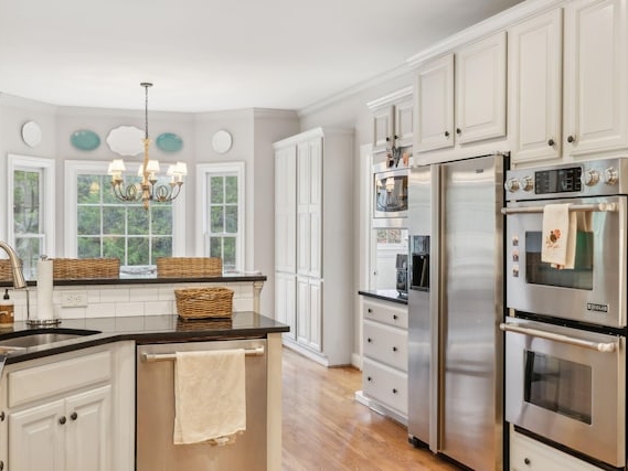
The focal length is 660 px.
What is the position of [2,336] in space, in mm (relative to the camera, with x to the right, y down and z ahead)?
(-1317, 430, 2767)

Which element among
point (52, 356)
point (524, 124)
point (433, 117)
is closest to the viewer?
point (52, 356)

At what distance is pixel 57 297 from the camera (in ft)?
10.4

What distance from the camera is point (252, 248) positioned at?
7489 mm

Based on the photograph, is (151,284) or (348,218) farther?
(348,218)

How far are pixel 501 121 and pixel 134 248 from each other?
17.8 feet

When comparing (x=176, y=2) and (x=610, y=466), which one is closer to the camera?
(x=610, y=466)

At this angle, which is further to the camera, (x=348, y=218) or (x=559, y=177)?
(x=348, y=218)

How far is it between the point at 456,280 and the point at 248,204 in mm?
4273

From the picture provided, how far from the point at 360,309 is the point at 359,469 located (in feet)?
8.67

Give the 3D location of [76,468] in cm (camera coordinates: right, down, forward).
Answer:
(-96, 94, 265)

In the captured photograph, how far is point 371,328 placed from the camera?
15.3ft

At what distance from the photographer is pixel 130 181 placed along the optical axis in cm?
773

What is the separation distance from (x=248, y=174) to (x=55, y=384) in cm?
518

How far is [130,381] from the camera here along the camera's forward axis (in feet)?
9.26

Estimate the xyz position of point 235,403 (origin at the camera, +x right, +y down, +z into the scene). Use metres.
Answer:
(-0.35, 0.75, 2.92)

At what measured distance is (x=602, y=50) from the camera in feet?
9.09

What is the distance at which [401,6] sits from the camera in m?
3.98

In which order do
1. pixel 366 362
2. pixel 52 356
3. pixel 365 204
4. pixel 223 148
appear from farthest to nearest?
pixel 223 148 → pixel 365 204 → pixel 366 362 → pixel 52 356

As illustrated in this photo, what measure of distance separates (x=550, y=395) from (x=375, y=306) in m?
1.70

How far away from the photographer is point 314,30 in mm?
4485

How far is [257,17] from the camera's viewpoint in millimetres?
4203

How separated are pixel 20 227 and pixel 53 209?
0.42 metres
